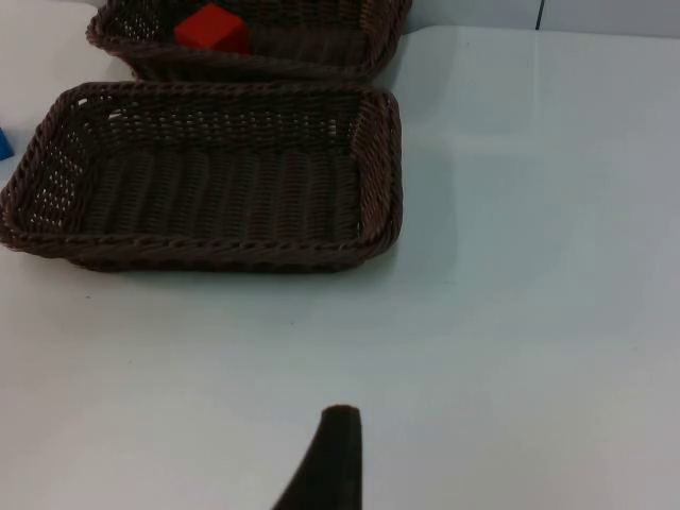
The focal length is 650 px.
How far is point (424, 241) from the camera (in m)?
0.522
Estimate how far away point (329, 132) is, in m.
0.569
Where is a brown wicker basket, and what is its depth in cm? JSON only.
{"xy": [142, 174], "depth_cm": 56.5}
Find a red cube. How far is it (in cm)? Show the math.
Pixel: (214, 29)
Endpoints: (181, 22), (247, 31)
Size in pixels = √((247 - 181)² + (31 - 22)²) = 67 px
Real size ≈ 6.3 cm
Distance = focal length × real size / size in pixels = 650 × 6.3 / 67 = 61.1 cm
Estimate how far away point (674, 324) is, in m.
0.461
